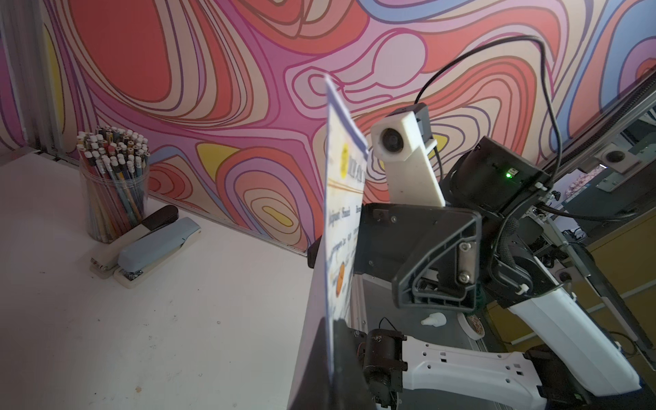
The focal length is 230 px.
[request] depth from camera for point <369, 46>
[reply] 40.0 cm.
[request] depth from camera for point <204, 294>
[reply] 44.6 cm.
[request] depth from camera for point <598, 342>
[reply] 27.8 cm.
[request] depth from camera for point <390, 385>
[reply] 39.1 cm.
[request] depth from camera for point <179, 116>
[reply] 47.4 cm.
[request] depth from camera for point <530, 261>
[reply] 25.5 cm.
